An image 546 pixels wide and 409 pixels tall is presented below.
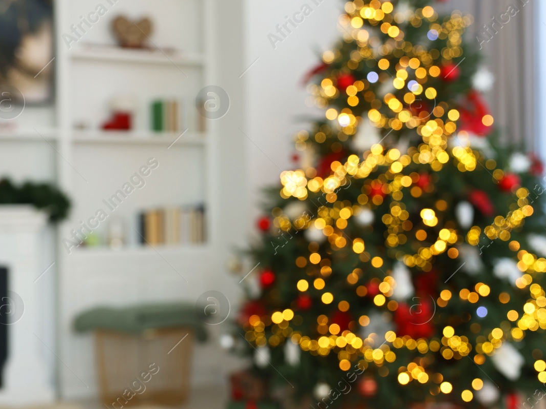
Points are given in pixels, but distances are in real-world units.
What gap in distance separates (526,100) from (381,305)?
1599mm

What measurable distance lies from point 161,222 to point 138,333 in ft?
3.02

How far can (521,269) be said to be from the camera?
300cm

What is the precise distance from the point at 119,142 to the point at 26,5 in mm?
938

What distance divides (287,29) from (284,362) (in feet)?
6.77

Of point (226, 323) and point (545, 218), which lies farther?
point (226, 323)

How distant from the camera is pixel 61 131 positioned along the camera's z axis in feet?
14.0

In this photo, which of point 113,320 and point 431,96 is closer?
point 431,96

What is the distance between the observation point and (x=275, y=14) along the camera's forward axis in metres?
4.23

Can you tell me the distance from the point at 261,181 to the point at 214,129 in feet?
2.09

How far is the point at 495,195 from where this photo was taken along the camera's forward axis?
3016mm

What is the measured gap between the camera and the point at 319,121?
129 inches

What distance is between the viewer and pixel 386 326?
10.3 feet

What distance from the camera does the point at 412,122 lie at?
312cm

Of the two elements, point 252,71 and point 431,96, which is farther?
point 252,71

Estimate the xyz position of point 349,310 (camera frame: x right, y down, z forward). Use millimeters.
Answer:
(323, 445, 3033)

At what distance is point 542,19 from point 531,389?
77.9 inches

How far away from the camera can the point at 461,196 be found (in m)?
3.01

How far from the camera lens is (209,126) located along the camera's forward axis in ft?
15.2

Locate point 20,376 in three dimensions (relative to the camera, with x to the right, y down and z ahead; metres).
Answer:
(-1.36, 0.93, 4.02)

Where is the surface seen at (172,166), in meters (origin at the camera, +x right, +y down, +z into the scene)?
(-0.64, -0.24, 4.67)
